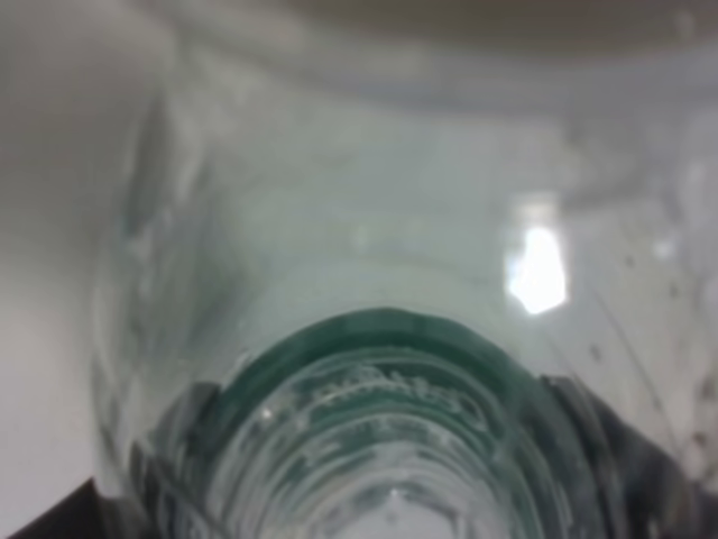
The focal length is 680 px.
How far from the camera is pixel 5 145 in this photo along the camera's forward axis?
20.5 cm

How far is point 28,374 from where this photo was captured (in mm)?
217

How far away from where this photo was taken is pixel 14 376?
215mm

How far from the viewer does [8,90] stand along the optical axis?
0.204 meters

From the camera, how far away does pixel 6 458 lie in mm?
211
